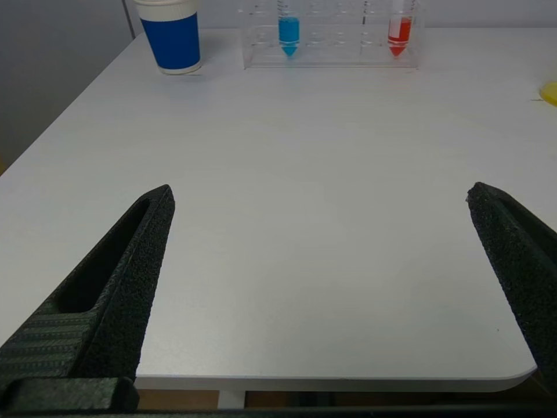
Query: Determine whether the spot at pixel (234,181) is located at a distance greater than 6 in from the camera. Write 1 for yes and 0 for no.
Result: 1
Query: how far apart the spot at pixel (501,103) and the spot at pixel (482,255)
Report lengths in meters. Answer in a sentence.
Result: A straight line from the spot at pixel (501,103) to the spot at pixel (482,255) would be 0.255 m long.
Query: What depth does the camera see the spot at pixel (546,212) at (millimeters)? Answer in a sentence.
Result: In this image, the depth of the spot at pixel (546,212) is roughly 293 mm.
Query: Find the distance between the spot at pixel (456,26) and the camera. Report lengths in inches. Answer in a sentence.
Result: From the lens, the spot at pixel (456,26) is about 25.1 in away.
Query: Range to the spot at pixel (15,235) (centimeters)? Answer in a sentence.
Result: Looking through the camera, the spot at pixel (15,235) is about 30.4 cm away.
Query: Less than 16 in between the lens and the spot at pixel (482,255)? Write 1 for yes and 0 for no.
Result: 1
